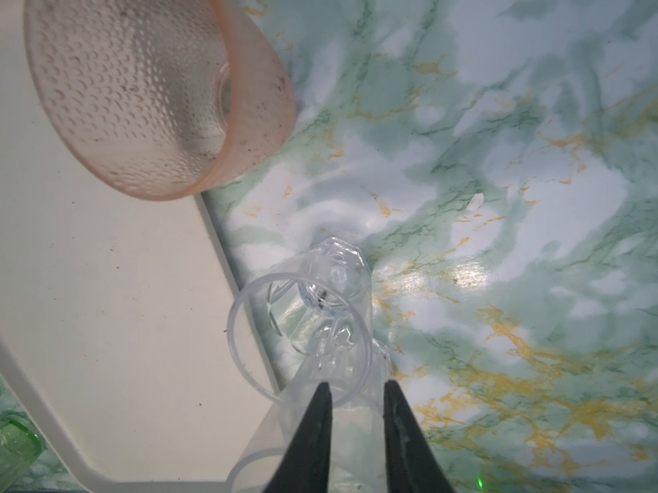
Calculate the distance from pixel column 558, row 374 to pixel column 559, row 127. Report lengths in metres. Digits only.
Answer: 0.143
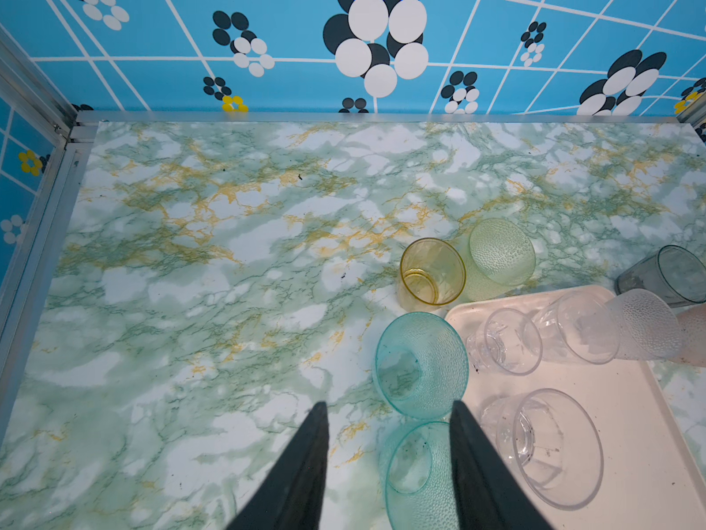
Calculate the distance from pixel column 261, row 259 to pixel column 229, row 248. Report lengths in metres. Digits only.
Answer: 0.042
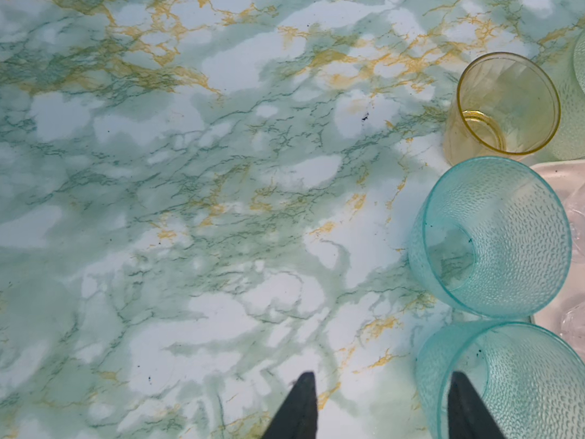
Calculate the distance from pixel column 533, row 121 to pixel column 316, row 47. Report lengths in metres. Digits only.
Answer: 0.198
